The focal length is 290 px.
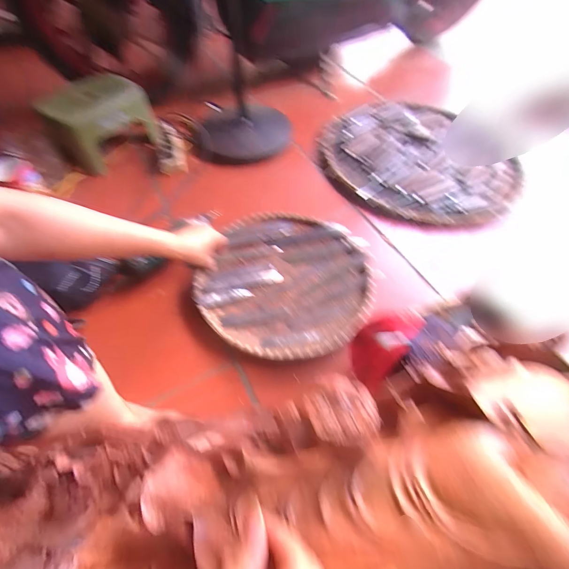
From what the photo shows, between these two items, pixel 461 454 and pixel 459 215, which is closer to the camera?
pixel 461 454

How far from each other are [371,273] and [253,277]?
236mm

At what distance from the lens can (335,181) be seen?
72.5cm

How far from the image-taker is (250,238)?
631 mm

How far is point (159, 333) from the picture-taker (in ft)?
1.86

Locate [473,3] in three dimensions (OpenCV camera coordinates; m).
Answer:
(0.653, -0.973, 1.002)

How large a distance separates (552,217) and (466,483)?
767 mm

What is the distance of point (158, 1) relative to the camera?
28.42 inches

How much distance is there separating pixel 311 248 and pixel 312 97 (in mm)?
625

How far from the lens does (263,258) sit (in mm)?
617

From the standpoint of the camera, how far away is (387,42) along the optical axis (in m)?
0.98

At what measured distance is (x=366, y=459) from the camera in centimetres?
20.6

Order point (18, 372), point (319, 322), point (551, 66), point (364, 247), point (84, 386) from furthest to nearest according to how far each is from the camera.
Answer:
1. point (551, 66)
2. point (364, 247)
3. point (319, 322)
4. point (84, 386)
5. point (18, 372)

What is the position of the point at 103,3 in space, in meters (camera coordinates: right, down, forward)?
(-0.440, -0.684, 0.707)

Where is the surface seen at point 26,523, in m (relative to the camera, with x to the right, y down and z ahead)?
(-0.192, 0.178, 0.216)

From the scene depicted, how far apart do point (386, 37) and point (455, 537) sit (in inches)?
49.91

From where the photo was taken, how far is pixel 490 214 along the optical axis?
0.66m

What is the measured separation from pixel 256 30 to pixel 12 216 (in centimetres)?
83.1

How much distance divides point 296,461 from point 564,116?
1.14 m

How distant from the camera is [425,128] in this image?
0.84m

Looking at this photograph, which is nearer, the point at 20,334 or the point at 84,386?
the point at 20,334

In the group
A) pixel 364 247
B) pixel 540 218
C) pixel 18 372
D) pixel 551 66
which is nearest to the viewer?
pixel 18 372

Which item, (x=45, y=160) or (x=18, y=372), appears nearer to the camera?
(x=18, y=372)
